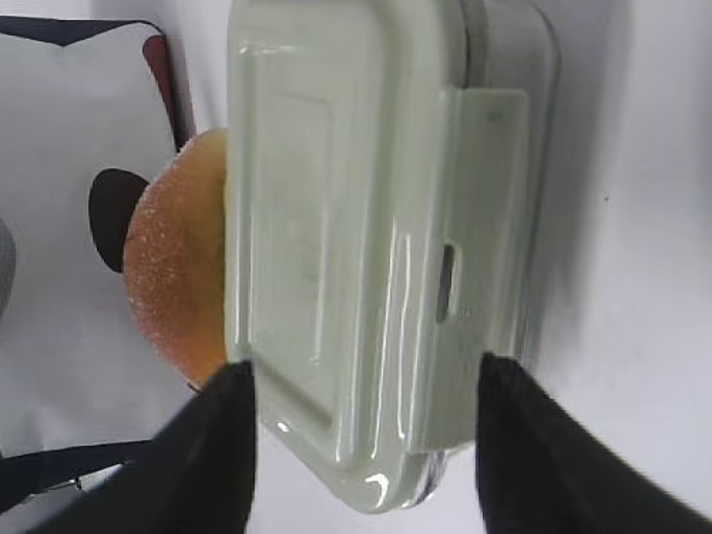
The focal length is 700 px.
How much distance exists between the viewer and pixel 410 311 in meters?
0.16

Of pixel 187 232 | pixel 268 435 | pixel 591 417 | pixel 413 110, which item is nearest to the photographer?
pixel 413 110

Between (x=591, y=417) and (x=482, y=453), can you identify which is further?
(x=591, y=417)

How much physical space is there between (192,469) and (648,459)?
13.7 centimetres

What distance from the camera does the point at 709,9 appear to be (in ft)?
0.50

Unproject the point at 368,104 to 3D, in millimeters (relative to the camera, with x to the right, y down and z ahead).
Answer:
(3, -36, 156)

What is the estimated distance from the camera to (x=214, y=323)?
0.29 m

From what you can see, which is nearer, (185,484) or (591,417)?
(185,484)

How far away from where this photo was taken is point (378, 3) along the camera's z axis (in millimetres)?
152

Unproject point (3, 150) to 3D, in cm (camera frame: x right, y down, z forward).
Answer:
(-16.6, -5.5, 33.5)

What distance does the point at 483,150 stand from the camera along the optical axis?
5.95 inches

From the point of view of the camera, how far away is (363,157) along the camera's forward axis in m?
0.16

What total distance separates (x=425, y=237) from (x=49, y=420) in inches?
10.49

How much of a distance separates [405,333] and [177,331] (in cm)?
15.4

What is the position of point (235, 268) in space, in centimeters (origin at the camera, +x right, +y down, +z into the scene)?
(-3.8, 0.0, 22.2)

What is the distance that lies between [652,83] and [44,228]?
0.28 meters

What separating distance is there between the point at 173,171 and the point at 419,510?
0.17 m

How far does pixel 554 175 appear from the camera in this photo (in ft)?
0.63

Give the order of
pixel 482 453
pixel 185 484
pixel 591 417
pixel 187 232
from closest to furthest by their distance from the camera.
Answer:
pixel 185 484 → pixel 482 453 → pixel 591 417 → pixel 187 232

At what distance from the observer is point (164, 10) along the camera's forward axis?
1.329 ft

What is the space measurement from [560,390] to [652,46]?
0.10m

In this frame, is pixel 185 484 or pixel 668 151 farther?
pixel 668 151

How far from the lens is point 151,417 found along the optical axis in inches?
14.77
